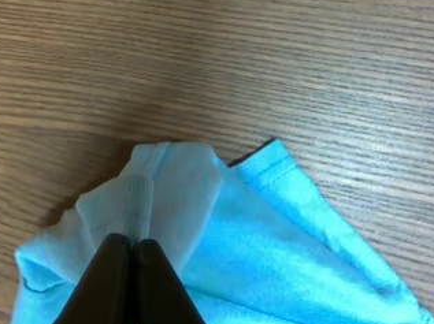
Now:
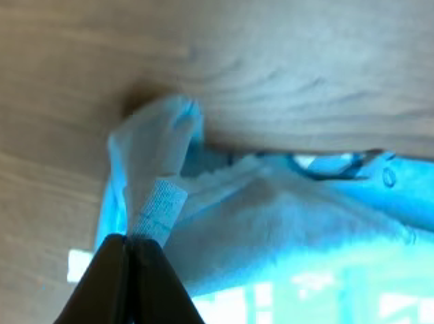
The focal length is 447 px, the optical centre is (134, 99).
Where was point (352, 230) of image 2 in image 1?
out of view
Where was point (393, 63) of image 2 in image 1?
out of view
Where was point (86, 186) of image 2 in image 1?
out of view
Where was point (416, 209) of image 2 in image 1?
out of view
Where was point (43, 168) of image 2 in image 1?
out of view
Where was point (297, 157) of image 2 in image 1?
out of view
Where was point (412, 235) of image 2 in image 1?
out of view
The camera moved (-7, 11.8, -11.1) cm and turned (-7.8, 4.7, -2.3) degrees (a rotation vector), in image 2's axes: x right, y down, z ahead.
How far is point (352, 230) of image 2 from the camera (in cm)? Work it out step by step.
Match in image 1: out of view, so can't triangulate
Estimated depth ≈ 30.6 cm
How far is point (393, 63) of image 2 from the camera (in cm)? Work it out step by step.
Match in image 1: out of view, so can't triangulate
Estimated depth ≈ 32.5 cm
